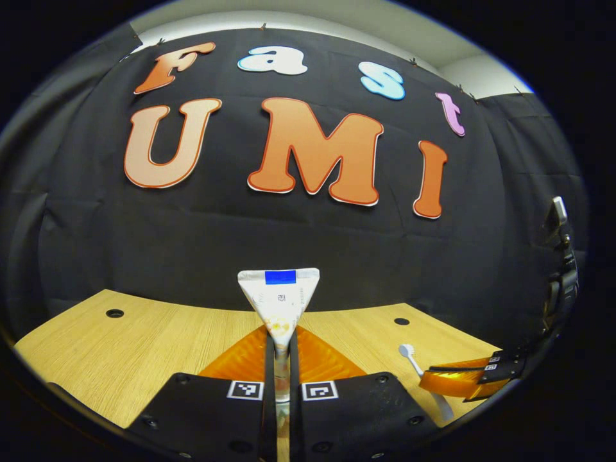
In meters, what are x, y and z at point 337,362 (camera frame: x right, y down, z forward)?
(0.018, 0.077, 0.086)

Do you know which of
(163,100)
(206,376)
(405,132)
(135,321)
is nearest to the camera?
(206,376)

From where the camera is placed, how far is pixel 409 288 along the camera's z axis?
0.70 metres

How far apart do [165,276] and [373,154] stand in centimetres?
78.4

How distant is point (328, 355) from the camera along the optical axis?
95 mm

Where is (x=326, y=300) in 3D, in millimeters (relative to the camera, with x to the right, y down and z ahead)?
(64, 251, 621)

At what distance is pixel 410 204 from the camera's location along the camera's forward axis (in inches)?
25.61

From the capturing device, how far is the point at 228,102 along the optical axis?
477 mm

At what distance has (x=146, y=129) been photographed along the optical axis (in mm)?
419

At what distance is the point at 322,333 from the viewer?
488mm

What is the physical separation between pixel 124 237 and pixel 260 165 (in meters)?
0.49

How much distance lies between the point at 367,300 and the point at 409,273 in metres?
0.20

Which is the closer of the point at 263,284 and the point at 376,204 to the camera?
the point at 263,284

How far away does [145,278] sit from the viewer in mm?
473

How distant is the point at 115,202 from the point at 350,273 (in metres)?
0.80

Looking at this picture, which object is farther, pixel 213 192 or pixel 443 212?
pixel 443 212

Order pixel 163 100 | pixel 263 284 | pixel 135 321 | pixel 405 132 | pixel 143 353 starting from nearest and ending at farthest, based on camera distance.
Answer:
pixel 263 284 → pixel 143 353 → pixel 135 321 → pixel 163 100 → pixel 405 132

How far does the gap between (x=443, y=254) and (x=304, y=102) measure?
2.680ft

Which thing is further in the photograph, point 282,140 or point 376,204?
point 376,204

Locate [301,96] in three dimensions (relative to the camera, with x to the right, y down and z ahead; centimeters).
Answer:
(-0.1, -49.0, 52.9)

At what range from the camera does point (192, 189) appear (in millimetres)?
488

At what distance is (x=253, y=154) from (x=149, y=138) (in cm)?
35.2

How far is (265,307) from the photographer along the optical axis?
12.7 centimetres
